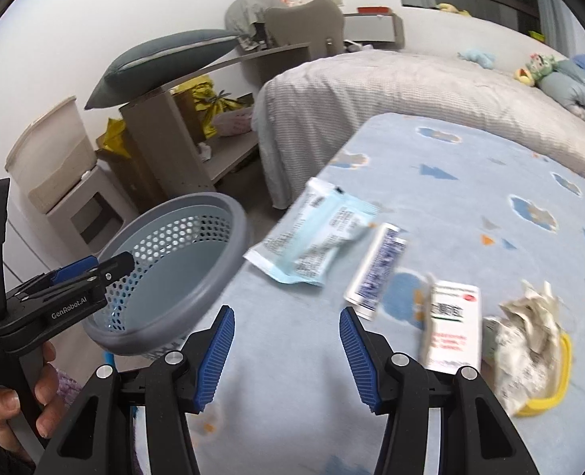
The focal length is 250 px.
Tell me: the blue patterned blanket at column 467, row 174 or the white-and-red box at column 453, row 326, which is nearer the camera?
white-and-red box
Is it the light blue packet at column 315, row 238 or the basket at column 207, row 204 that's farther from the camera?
basket
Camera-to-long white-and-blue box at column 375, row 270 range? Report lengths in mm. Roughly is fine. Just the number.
183
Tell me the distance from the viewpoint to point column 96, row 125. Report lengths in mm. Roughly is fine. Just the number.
803
